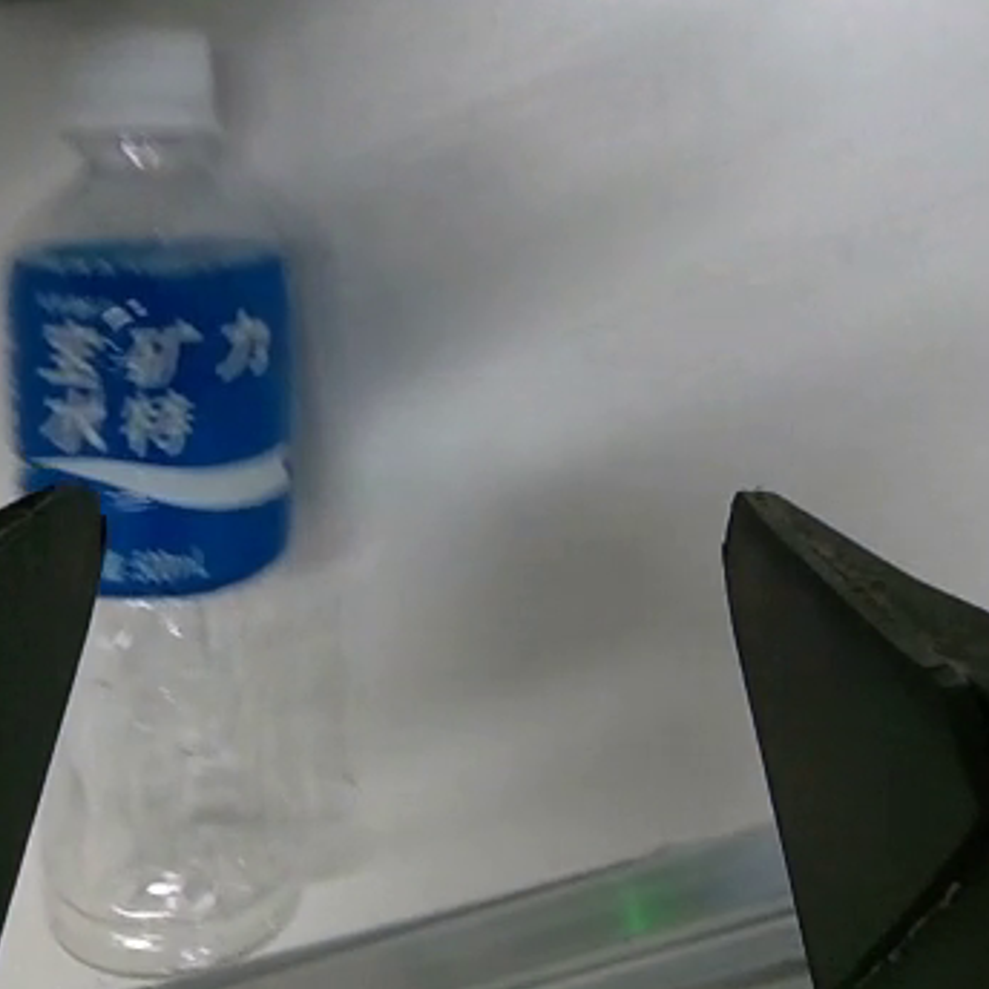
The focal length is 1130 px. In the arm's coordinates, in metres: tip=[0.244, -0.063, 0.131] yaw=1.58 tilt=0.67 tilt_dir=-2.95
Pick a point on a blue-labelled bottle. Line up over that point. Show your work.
Blue-labelled bottle: pixel (153, 363)
Going straight down, the gripper lands at: (504, 346)
Error right in the picture ≈ -0.063 m
Error up in the picture ≈ 0.006 m
Picture right, in the arm's axes = (cos(yaw), sin(yaw)) = (cos(1.58), sin(1.58)) = (-0.009, 1.000)
Picture up, in the arm's axes = (-sin(yaw), cos(yaw)) = (-1.000, -0.009)
Move = error right × picture right + error up × picture up = -0.063 × (-0.009, 1.000) + 0.006 × (-1.000, -0.009) = (-0.005, -0.063) m
Target = tip + move = (0.244, -0.063) + (-0.005, -0.063) = (0.239, -0.126) m
Length of the move = √((-0.005)² + (-0.063)²) = 0.063 m
Lined up before the move (within 0.02 m)? 0.063 ≥ 0.02, so no
